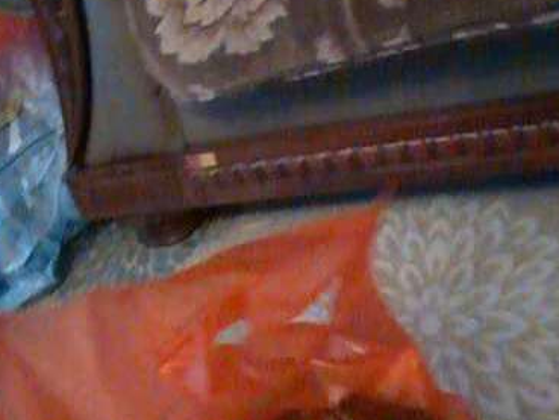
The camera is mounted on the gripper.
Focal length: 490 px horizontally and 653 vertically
Prompt: Could you estimate how far pixel (3, 249) is from the camera? A rough figure will do. Don't use digits.
Response: ninety-seven centimetres

Prompt: Find the distance between pixel (97, 193) and the camera. A rough figure will do. Don't use digits.
Response: ninety-six centimetres

Prompt: How far does the camera sit from pixel (71, 249)? A rough figure will do. Don't use digits.
Response: one hundred eleven centimetres

Prompt: distance between pixel (299, 21) and pixel (158, 246)? A rough figure will do. Don't use digits.
Response: fifty-four centimetres

Prompt: How far back is pixel (158, 246) relative to pixel (299, 21), as seen by the camera? A rough figure will do. Don't use digits.
Response: forty-two centimetres

